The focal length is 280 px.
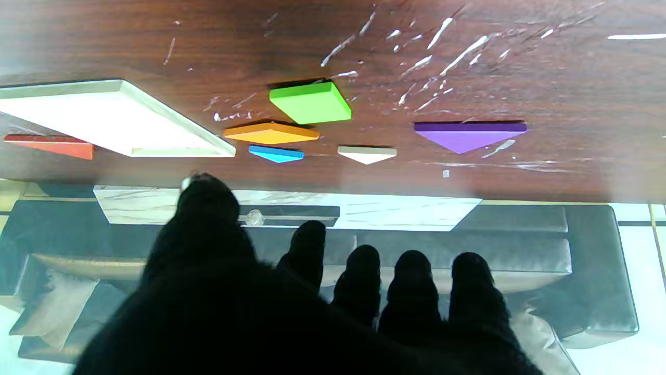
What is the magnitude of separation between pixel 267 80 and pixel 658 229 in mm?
817

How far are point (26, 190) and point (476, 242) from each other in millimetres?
1189

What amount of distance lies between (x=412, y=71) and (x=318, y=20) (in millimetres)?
70

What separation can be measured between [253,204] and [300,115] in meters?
0.50

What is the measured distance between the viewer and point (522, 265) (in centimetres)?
59.9

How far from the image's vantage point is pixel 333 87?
0.20 meters

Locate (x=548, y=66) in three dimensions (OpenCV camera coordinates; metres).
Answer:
(0.127, -0.070, 0.169)

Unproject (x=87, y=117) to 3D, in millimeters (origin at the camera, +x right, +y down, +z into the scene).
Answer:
(-218, -57, 246)

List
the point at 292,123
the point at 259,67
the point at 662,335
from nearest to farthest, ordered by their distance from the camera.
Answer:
the point at 259,67 < the point at 292,123 < the point at 662,335

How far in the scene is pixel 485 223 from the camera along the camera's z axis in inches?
24.76

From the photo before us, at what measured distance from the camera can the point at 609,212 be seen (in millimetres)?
597

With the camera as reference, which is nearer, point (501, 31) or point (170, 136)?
point (501, 31)

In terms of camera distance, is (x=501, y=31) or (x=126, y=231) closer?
(x=501, y=31)

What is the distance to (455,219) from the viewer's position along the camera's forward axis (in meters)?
0.63

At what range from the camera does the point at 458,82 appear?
0.621 feet

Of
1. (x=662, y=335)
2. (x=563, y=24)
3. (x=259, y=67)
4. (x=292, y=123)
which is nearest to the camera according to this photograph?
(x=563, y=24)

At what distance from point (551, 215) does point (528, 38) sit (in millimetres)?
613

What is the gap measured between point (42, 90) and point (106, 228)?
0.67 metres

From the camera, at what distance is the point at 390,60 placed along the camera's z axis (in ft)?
0.57

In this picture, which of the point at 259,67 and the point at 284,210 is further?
the point at 284,210

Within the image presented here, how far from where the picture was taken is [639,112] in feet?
0.70

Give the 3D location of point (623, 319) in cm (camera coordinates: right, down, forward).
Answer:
(56.8, 26.9, 54.9)

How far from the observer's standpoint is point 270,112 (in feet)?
0.81
